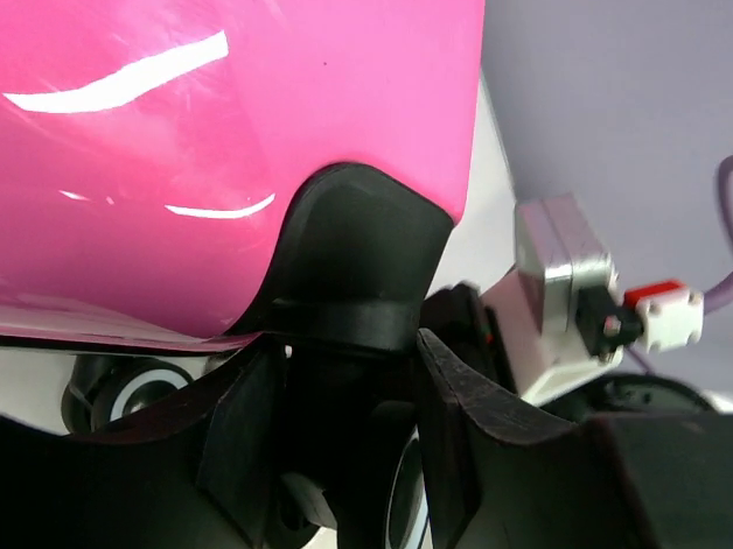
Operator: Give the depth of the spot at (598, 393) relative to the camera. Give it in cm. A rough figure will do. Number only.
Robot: 27
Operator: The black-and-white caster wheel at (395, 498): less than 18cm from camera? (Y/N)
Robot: Y.
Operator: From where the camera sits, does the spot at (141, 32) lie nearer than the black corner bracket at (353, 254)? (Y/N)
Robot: Y.
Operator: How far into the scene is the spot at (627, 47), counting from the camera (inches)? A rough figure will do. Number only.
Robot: 19
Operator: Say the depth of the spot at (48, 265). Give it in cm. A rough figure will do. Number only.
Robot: 8
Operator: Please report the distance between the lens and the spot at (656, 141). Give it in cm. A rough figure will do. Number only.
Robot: 52
